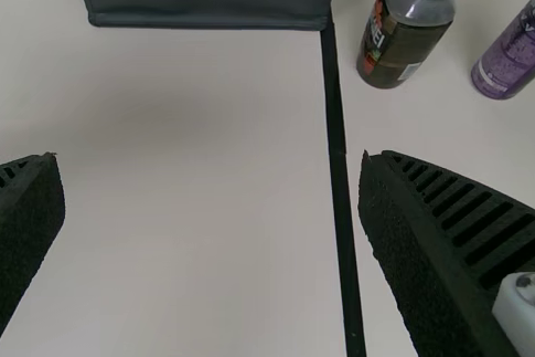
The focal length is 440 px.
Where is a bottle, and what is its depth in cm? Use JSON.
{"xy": [412, 14], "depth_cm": 40.1}
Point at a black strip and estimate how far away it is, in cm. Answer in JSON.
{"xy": [331, 71], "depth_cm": 52.2}
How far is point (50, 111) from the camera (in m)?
0.49
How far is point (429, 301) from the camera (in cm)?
7.6
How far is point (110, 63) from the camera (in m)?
0.52
